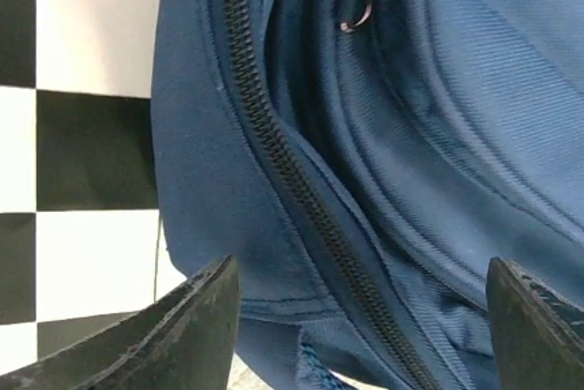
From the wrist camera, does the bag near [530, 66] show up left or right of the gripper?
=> right
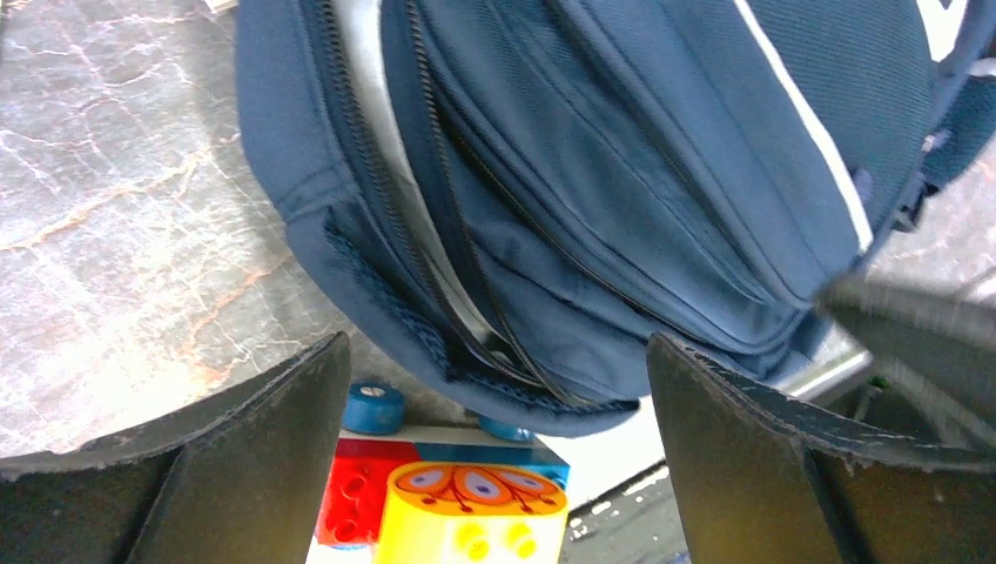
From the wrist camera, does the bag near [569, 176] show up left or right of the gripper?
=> right
